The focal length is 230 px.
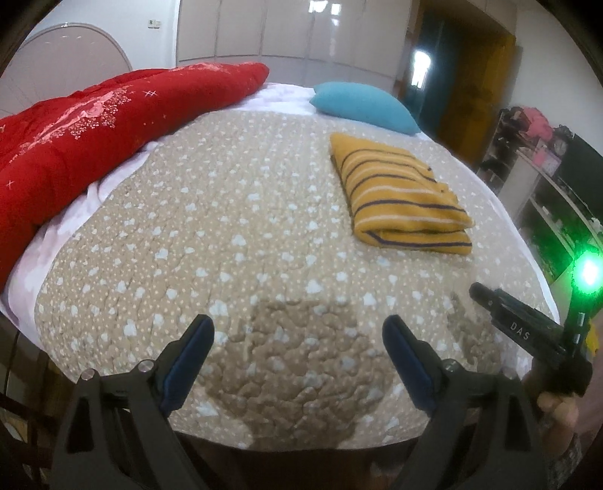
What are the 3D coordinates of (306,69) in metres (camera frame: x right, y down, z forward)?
(0.074, -1.685, 1.658)

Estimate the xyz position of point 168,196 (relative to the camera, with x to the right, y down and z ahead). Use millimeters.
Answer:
(-198, -82, 304)

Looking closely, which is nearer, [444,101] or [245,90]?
[245,90]

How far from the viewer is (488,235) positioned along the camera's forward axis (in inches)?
13.86

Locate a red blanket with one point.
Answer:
(94, 128)

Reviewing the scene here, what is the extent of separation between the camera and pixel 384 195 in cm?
27.2

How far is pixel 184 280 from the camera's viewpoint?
0.685 ft

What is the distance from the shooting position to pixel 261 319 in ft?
0.644

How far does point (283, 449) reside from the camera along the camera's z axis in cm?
13.3

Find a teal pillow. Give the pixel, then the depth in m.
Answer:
(362, 102), 0.694 m

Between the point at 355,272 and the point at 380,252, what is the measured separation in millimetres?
53

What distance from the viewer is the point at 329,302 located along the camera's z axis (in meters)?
0.219

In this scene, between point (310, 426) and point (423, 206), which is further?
point (423, 206)

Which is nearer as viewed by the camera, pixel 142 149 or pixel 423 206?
pixel 423 206

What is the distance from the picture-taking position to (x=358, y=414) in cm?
15.5

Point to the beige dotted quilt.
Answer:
(226, 234)

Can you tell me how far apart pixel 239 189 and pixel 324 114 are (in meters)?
0.622

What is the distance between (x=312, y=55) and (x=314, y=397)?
2361mm

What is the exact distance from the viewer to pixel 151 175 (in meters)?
0.338

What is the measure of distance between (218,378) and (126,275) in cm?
14.9
